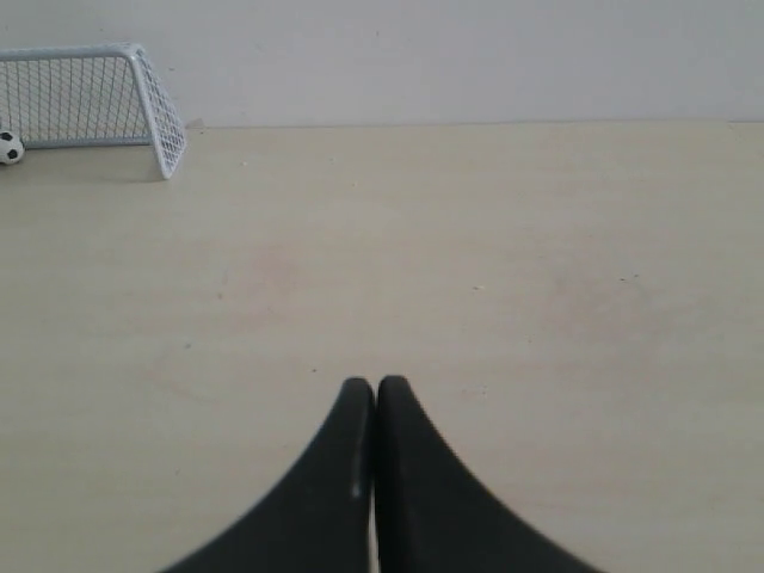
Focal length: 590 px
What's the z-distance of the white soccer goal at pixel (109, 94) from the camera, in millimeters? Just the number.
625
